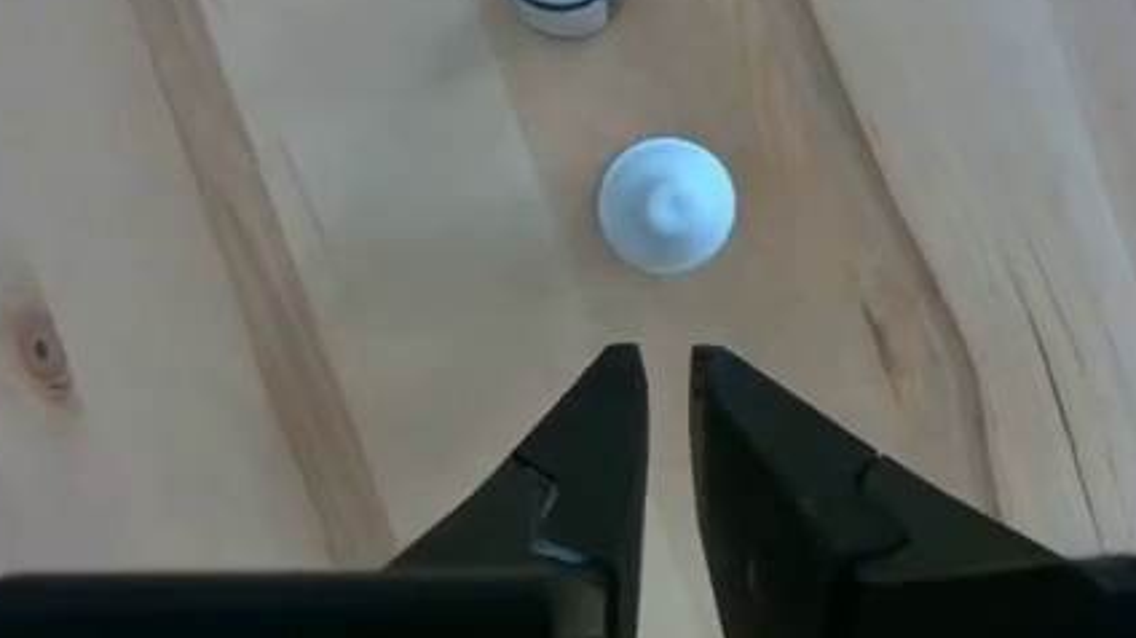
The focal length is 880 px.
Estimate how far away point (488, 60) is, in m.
0.15
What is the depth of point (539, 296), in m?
0.15
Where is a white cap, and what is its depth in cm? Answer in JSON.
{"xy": [665, 194], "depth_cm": 13.6}
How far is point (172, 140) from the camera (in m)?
0.15
